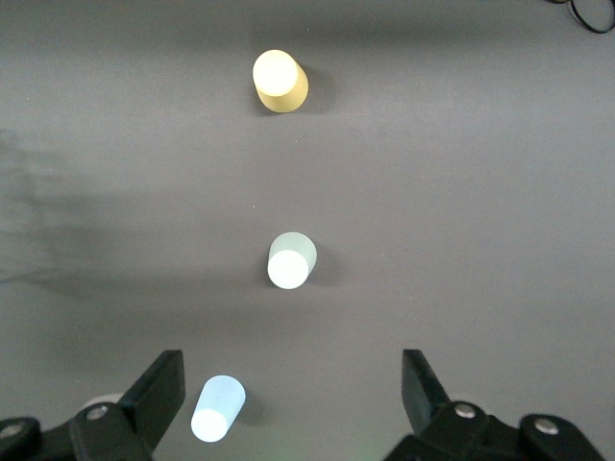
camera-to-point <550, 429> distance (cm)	9.3
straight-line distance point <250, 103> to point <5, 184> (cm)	42.2
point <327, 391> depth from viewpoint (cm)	64.2
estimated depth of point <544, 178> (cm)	55.9
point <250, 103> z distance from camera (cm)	55.7
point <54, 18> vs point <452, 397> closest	point <54, 18>
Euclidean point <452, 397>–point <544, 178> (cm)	38.9
